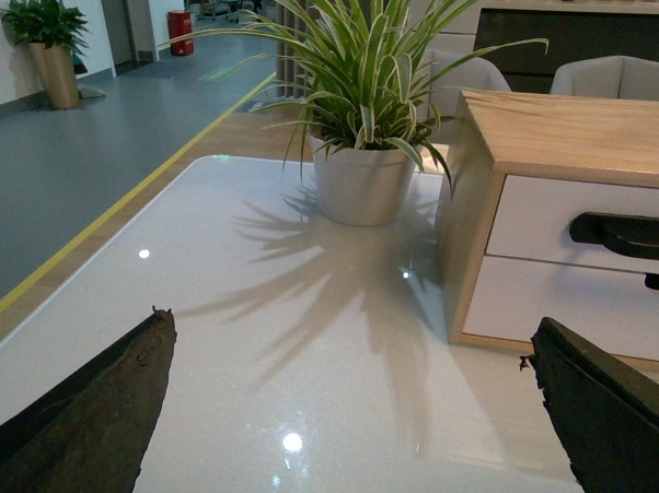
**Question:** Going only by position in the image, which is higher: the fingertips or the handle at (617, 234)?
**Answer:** The handle at (617, 234) is higher in the image.

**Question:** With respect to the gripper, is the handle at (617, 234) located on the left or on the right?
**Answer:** Right, judging by the image.

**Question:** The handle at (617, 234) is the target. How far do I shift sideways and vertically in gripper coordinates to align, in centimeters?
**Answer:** It's 24cm right and 10cm down.

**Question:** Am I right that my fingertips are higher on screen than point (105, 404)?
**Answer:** Yes.

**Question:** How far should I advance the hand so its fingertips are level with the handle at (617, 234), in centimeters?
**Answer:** About 23cm, forward only.

